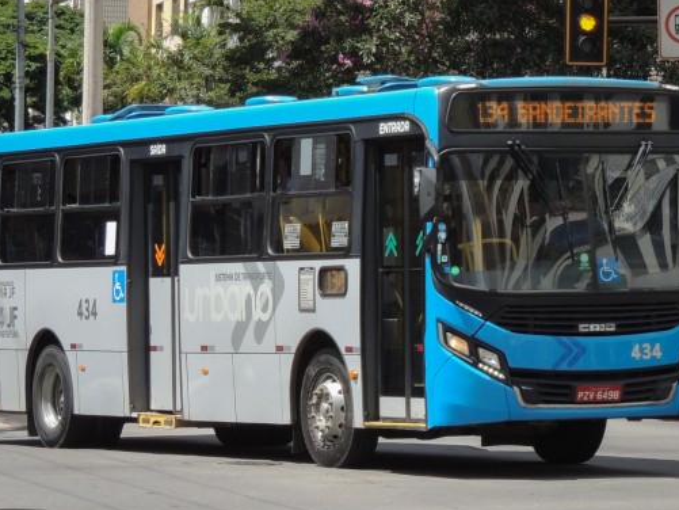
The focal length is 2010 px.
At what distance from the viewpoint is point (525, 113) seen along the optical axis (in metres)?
15.7

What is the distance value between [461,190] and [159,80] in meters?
36.4

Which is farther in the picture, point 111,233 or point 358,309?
point 111,233

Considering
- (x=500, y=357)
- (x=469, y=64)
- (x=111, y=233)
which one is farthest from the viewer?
(x=469, y=64)

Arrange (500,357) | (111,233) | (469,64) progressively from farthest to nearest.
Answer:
1. (469,64)
2. (111,233)
3. (500,357)

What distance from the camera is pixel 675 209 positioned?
15.9 metres

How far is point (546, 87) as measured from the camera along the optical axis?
51.7 ft

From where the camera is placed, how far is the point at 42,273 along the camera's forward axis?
20.4 meters

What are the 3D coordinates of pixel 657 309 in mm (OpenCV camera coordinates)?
(2471, 426, 15666)

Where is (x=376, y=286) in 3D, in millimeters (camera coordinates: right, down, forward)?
(291, 253, 16039)

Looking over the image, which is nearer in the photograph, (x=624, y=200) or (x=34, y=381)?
(x=624, y=200)

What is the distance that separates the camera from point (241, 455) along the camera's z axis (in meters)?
19.1

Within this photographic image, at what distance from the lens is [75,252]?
65.5 ft

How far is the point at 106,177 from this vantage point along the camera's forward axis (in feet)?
64.0

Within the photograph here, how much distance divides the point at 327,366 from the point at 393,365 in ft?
2.52

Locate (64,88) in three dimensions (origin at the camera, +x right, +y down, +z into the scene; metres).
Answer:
(-8.10, -4.89, 59.21)

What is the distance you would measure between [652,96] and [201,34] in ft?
126

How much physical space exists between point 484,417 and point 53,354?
662 cm

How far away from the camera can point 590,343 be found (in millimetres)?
15381

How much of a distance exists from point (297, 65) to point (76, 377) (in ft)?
66.2

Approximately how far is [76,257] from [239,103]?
86.1ft

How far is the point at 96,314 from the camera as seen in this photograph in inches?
772
